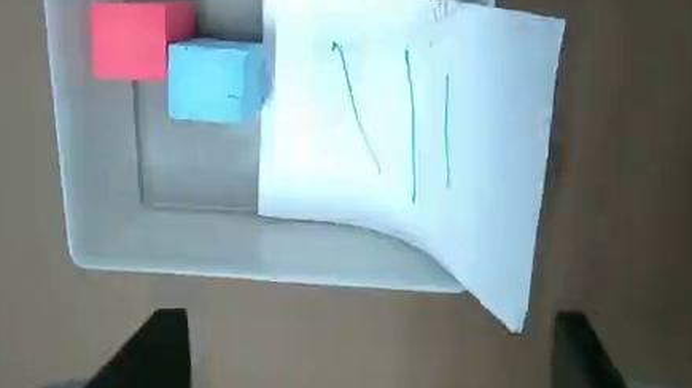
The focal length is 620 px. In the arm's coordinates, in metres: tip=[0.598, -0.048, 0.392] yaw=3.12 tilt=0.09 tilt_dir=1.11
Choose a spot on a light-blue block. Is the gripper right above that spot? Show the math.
Light-blue block: at (217, 81)
Where the gripper would land: (421, 86)
Error right in the image: about -0.160 m
Error up in the image: about 0.012 m
Image right, in the arm's axes = (cos(yaw), sin(yaw)) = (cos(3.12), sin(3.12)) = (-1.000, 0.022)
Image up, in the arm's axes = (-sin(yaw), cos(yaw)) = (-0.022, -1.000)
Move = error right * image right + error up * image up = -0.160 * (-1.000, 0.022) + 0.012 * (-0.022, -1.000) = (0.160, -0.016) m
Target = tip + move = (0.598, -0.048) + (0.160, -0.016) = (0.758, -0.064) m
Distance to move = sqrt(0.160^2 + (-0.016)^2) = 0.161 m
Lined up (within 0.02 m)? 0.161 >= 0.02, so no
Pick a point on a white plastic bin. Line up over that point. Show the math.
White plastic bin: at (253, 263)
Where the gripper would land: (421, 86)
Error right in the image: about -0.132 m
Error up in the image: about -0.133 m
Image right, in the arm's axes = (cos(yaw), sin(yaw)) = (cos(3.12), sin(3.12)) = (-1.000, 0.022)
Image up, in the arm's axes = (-sin(yaw), cos(yaw)) = (-0.022, -1.000)
Move = error right * image right + error up * image up = -0.132 * (-1.000, 0.022) + (-0.133) * (-0.022, -1.000) = (0.135, 0.130) m
Target = tip + move = (0.598, -0.048) + (0.135, 0.130) = (0.733, 0.082) m
Distance to move = sqrt(0.135^2 + 0.130^2) = 0.187 m
Lined up to begin with (within 0.02 m)? 0.187 >= 0.02, so no
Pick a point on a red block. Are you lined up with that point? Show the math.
Red block: at (142, 40)
Where the gripper would land: (421, 86)
Error right in the image: about -0.216 m
Error up in the image: about 0.044 m
Image right, in the arm's axes = (cos(yaw), sin(yaw)) = (cos(3.12), sin(3.12)) = (-1.000, 0.022)
Image up, in the arm's axes = (-sin(yaw), cos(yaw)) = (-0.022, -1.000)
Move = error right * image right + error up * image up = -0.216 * (-1.000, 0.022) + 0.044 * (-0.022, -1.000) = (0.215, -0.049) m
Target = tip + move = (0.598, -0.048) + (0.215, -0.049) = (0.813, -0.097) m
Distance to move = sqrt(0.215^2 + (-0.049)^2) = 0.221 m
Lined up (within 0.02 m)? 0.221 >= 0.02, so no
